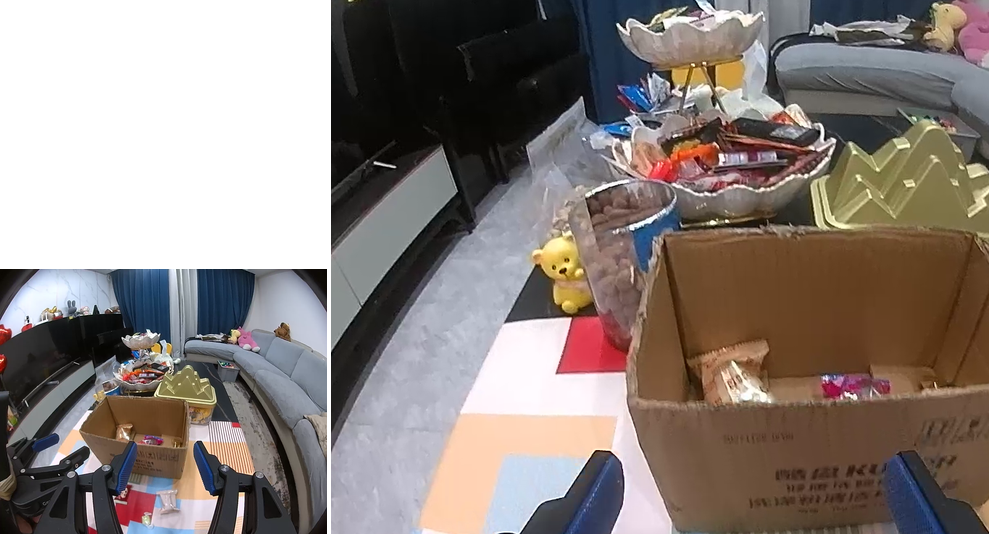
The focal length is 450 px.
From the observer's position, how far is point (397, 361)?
3.809ft

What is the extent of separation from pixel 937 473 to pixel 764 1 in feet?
8.37

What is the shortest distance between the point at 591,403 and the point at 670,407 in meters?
0.23

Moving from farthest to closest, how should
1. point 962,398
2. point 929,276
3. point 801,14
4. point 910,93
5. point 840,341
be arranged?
point 801,14 > point 910,93 > point 840,341 > point 929,276 > point 962,398

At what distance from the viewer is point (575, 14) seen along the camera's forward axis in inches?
90.57

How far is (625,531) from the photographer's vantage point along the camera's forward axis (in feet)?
0.92

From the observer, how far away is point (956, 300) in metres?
0.29

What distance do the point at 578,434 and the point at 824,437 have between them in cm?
24.1

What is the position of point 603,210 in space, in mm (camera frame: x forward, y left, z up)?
(427, 56, 55)

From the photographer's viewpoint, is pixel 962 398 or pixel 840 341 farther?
pixel 840 341

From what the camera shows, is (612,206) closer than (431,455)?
Yes

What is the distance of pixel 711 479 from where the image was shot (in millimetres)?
213

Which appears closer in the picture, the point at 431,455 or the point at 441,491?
the point at 441,491

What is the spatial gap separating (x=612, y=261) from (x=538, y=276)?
244 millimetres

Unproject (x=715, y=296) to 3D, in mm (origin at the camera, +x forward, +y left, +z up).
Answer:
(322, -41, -21)

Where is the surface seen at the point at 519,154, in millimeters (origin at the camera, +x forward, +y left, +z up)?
(2338, 788, 637)

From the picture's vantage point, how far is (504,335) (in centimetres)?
49.0

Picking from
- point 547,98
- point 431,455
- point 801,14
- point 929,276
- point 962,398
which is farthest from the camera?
point 801,14

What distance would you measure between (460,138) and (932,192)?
1.75 metres

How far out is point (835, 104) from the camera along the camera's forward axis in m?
1.69

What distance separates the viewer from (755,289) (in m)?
0.31

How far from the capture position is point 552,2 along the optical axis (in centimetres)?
232.7

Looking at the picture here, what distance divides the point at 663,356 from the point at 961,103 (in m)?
1.77
